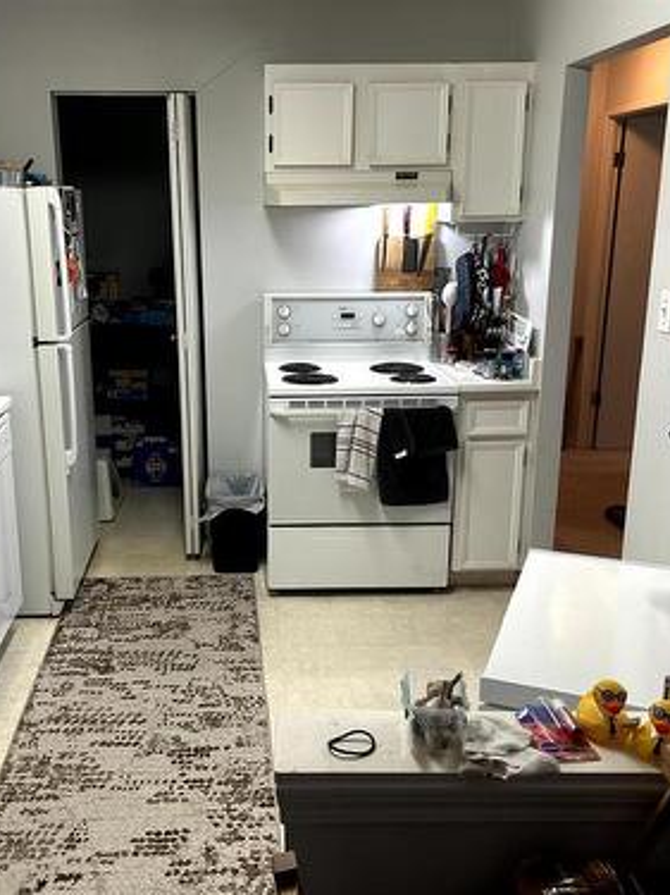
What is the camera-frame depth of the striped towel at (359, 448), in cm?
349.4
